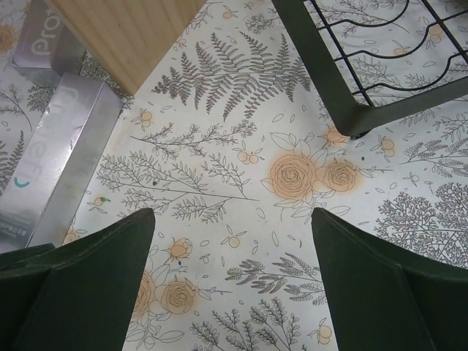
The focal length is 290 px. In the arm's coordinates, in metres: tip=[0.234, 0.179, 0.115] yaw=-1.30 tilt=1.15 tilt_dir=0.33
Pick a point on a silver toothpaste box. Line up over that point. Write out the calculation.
Silver toothpaste box: pixel (41, 197)
Spot straight below the gripper: (246, 233)
Gap right in the image ~ -0.164 m
Gap up in the image ~ 0.025 m
Image right, in the arm's axes = (cos(yaw), sin(yaw)) = (cos(-1.30), sin(-1.30)) = (0.267, -0.964)
Image up, in the arm's axes = (-sin(yaw), cos(yaw)) = (0.964, 0.267)
Move = gap right * image right + gap up * image up = -0.164 * (0.267, -0.964) + 0.025 * (0.964, 0.267) = (-0.020, 0.165) m
New position = tip + move = (0.234, 0.179) + (-0.020, 0.165) = (0.214, 0.344) m
Length of the move = sqrt((-0.020)**2 + 0.165**2) = 0.166 m
Lined up already (within 0.02 m)? 0.166 >= 0.02, so no
